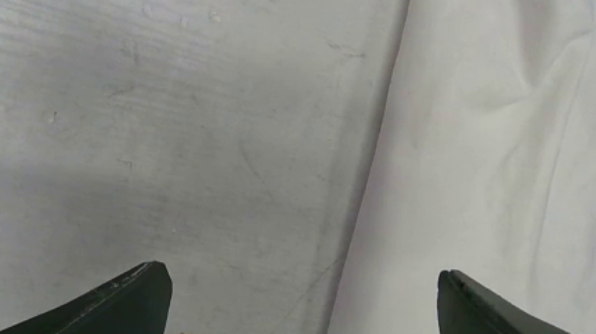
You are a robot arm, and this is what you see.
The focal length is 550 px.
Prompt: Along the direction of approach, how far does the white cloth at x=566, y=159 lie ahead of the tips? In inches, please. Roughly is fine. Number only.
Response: 4

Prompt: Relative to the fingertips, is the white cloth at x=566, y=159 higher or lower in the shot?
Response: Higher.

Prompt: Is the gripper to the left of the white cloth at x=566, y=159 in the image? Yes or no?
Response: Yes.

